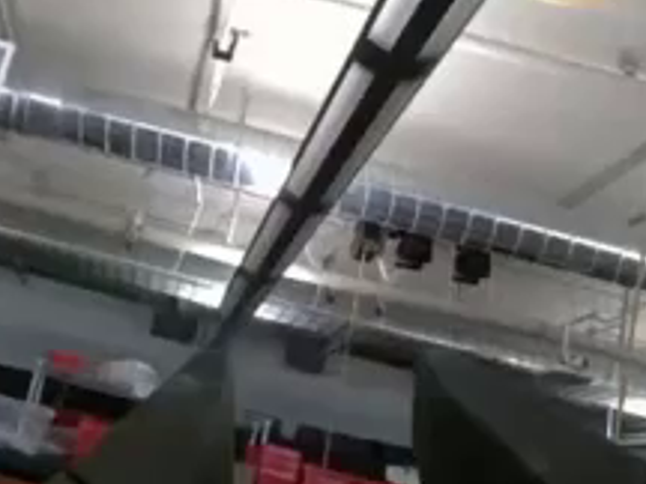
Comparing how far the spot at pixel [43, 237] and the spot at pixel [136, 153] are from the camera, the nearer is the spot at pixel [136, 153].
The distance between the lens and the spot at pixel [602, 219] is 13.0 ft.
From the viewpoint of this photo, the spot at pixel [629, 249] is 13.0 ft away.
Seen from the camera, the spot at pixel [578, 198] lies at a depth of 12.6 ft.
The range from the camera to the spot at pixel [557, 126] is 11.1 ft.
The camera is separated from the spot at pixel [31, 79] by 11.1 ft.
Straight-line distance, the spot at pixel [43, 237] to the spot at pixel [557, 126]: 7.7 ft.
